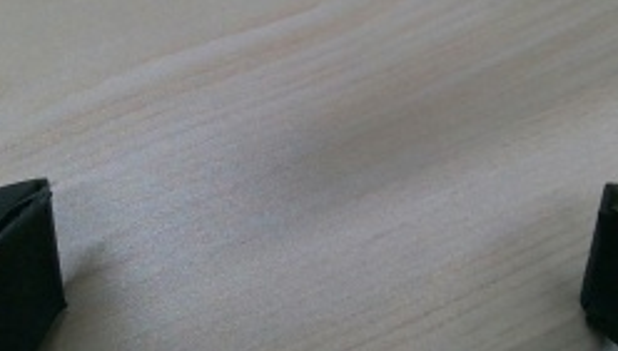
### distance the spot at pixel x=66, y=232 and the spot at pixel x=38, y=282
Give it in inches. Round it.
Approx. 1 inch

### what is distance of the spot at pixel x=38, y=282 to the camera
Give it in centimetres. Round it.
Approx. 8 centimetres

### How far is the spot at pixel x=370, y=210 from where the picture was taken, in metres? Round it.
Approx. 0.11 metres

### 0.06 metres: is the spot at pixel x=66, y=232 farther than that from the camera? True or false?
True

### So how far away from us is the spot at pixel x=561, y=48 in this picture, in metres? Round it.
Approx. 0.13 metres

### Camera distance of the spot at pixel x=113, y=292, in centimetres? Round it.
Approx. 10 centimetres

